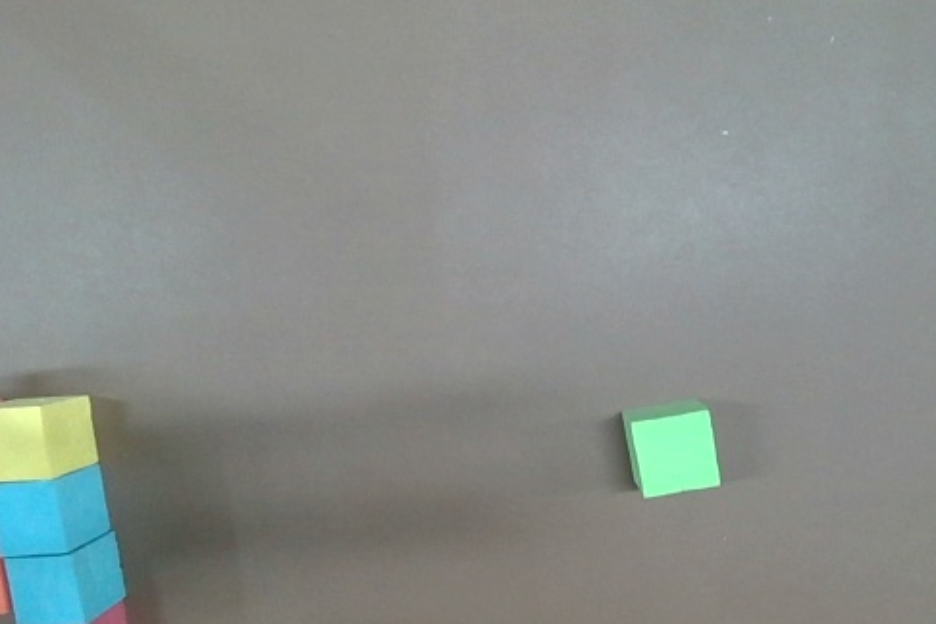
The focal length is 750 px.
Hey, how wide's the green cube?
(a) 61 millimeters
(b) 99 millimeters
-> a
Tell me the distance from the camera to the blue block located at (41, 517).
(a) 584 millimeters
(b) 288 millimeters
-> a
